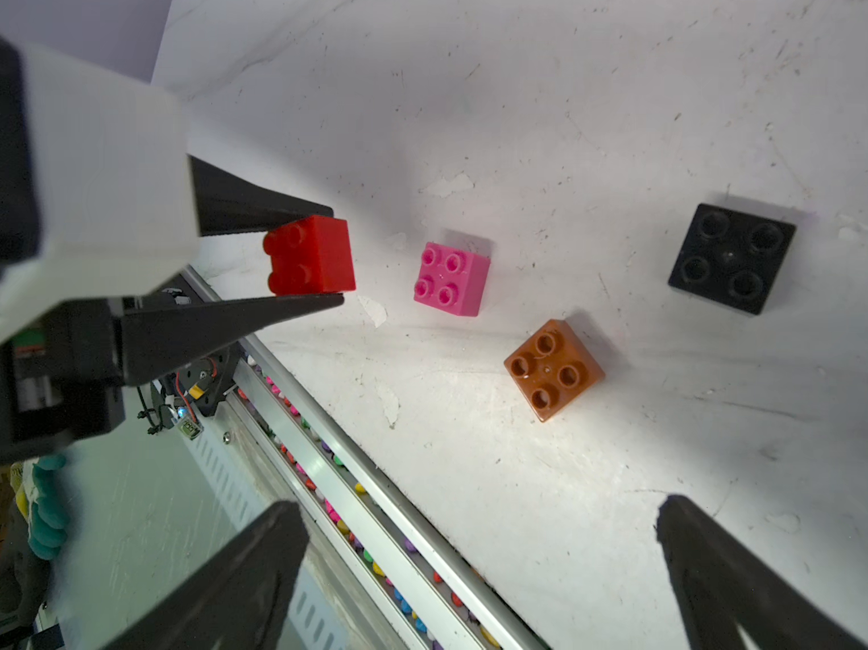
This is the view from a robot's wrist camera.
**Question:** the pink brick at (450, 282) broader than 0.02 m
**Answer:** Yes.

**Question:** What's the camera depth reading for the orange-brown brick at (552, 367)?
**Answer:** Roughly 0.170 m.

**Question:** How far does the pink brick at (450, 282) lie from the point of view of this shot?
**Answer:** Roughly 0.201 m.

